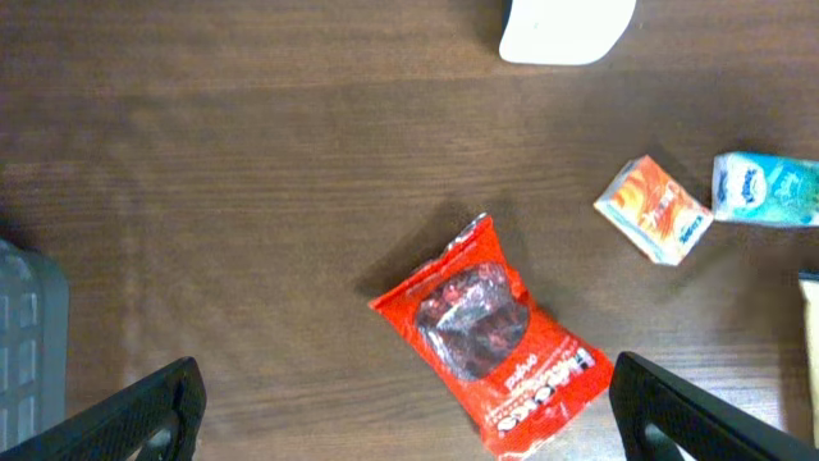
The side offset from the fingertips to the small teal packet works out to 0.286 meters right.
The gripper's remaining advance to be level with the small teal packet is 0.244 meters.
